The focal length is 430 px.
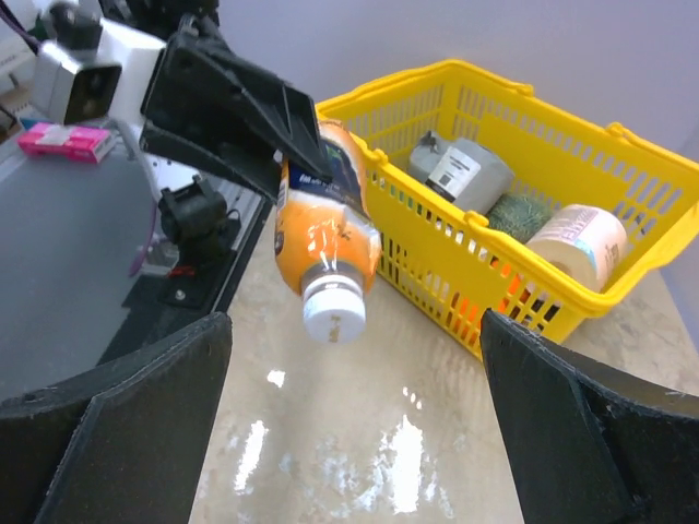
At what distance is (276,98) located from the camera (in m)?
0.30

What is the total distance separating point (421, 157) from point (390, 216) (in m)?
0.20

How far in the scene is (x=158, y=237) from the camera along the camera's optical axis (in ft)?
2.41

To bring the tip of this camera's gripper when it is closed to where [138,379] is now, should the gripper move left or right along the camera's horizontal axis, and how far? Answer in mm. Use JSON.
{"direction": "left", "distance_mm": 43}

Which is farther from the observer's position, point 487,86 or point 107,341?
point 487,86

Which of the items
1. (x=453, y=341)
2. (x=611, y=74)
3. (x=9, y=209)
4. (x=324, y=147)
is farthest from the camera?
(x=9, y=209)

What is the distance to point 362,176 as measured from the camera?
1.057 ft

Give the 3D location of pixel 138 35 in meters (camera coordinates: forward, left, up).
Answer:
(0.271, 0.141, 0.149)

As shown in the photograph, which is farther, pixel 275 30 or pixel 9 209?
pixel 9 209

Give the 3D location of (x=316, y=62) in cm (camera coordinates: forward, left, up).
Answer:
(73.9, 7.3, 35.6)

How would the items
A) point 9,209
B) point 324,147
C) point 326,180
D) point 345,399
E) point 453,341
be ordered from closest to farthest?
1. point 326,180
2. point 324,147
3. point 345,399
4. point 453,341
5. point 9,209

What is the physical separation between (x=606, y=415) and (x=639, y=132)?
0.85 metres

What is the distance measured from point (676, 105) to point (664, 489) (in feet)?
2.81

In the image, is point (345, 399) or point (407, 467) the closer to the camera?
point (407, 467)

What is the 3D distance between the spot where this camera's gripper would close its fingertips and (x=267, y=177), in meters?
0.19

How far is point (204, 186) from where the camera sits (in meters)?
0.60

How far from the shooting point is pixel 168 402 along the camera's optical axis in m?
0.10

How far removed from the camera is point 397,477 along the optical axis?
49.4 cm

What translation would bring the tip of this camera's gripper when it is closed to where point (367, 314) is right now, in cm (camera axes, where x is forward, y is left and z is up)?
(50.1, -1.5, -5.2)

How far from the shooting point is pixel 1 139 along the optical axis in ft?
2.98

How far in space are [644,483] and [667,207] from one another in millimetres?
628

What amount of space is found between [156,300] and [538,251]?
1.805ft

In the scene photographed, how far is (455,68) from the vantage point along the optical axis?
706 mm

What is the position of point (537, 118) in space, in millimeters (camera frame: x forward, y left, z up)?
(646, -272, 228)

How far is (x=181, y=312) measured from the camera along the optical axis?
62.9cm

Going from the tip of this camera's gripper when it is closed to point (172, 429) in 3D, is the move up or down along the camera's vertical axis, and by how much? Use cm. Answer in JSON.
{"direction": "down", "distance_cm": 2.1}

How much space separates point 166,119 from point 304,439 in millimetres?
391
